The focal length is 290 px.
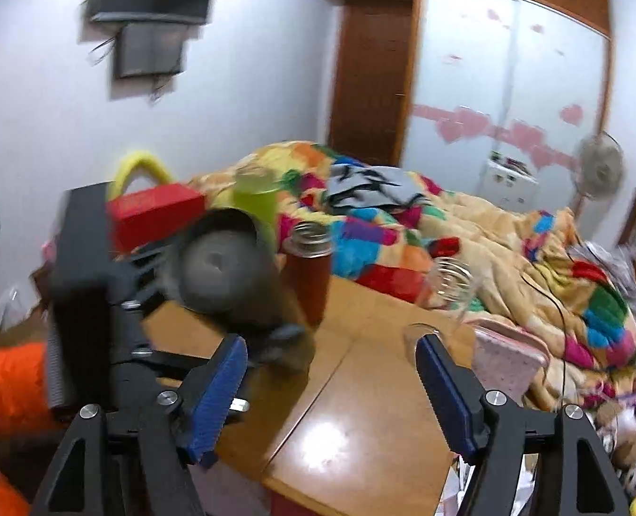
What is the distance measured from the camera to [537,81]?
1.349 m

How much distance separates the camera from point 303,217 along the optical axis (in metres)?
0.733

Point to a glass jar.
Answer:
(448, 283)

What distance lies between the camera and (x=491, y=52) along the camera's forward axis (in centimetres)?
143.4

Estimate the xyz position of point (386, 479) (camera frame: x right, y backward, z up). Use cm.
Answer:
(6.2, -20.8, -20.5)

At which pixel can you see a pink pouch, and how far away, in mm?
(510, 363), 439 mm

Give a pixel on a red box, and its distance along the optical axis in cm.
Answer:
(155, 213), 64.4 cm

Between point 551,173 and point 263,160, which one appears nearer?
point 263,160

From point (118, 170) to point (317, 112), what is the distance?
2.220 m

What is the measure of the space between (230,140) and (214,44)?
0.717 m

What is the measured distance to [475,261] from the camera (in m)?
0.622

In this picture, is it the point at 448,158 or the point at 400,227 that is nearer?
the point at 400,227

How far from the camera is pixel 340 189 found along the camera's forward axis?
3.036 feet

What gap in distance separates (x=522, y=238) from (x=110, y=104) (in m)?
1.854

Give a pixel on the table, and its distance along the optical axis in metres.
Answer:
[359, 425], 0.260 metres

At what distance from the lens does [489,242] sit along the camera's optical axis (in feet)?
2.500

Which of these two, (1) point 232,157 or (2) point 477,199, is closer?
(2) point 477,199

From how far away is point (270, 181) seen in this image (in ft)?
1.128

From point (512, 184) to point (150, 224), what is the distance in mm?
1817

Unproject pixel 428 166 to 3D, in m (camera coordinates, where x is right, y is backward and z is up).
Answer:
(0.862, -2.107, 0.728)

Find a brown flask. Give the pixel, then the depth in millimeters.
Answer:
(309, 278), 342 millimeters

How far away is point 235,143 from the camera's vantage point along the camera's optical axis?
1.946 m
